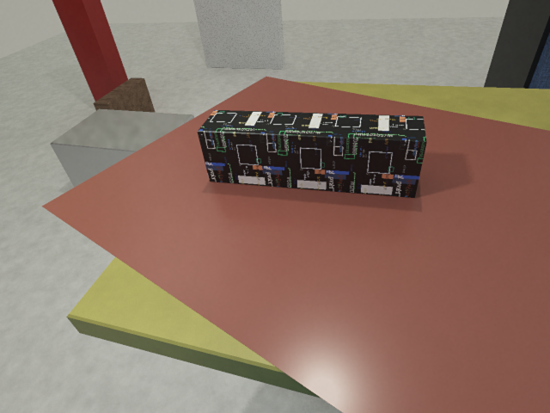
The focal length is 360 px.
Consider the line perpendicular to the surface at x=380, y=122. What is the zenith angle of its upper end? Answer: 0 deg
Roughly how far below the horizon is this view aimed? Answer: 40 deg
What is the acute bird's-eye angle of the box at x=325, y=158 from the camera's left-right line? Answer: 14 deg
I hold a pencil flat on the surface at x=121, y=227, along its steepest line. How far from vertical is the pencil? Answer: 90 deg
